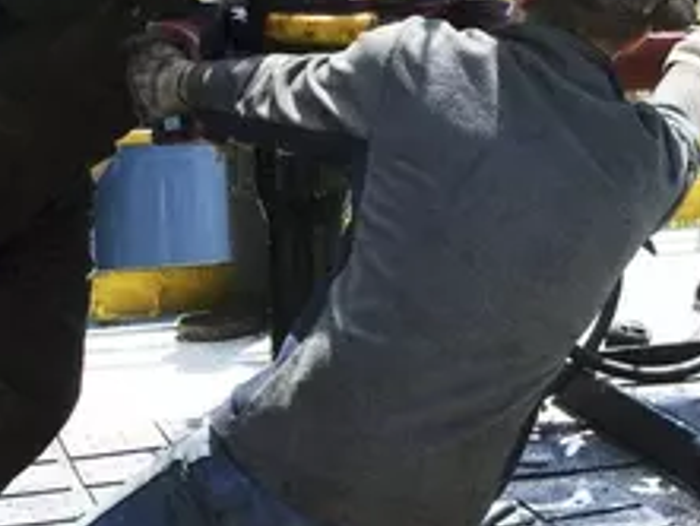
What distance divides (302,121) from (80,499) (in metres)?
2.25

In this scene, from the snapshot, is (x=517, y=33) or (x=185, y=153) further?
(x=185, y=153)

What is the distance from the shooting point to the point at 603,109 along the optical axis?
302 centimetres

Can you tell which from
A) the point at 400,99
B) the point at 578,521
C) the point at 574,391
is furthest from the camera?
the point at 574,391

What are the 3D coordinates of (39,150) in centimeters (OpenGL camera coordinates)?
(-61, 22, -388)

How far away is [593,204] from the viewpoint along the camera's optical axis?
3.00 m

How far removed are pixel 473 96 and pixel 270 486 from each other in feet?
2.23

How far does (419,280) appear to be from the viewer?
2.97 metres

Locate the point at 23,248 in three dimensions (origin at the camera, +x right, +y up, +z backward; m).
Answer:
(-0.67, 0.03, -4.04)

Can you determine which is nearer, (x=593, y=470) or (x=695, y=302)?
(x=593, y=470)

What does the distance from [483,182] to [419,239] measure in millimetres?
128

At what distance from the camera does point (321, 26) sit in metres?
3.34

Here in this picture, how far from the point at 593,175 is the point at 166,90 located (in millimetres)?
759

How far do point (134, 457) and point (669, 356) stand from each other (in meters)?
1.73

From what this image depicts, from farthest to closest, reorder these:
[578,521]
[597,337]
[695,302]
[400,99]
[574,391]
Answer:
[695,302] → [574,391] → [578,521] → [597,337] → [400,99]

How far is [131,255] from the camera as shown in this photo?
23.8 ft

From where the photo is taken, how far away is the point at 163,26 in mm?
3407

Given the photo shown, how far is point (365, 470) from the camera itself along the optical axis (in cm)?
301

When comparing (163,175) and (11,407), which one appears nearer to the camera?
(11,407)

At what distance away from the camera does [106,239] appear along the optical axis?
7255 mm

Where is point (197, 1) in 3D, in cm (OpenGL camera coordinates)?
(-28, 49, -367)

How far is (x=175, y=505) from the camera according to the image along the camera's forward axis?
3.11 metres

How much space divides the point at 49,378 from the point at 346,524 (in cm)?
120
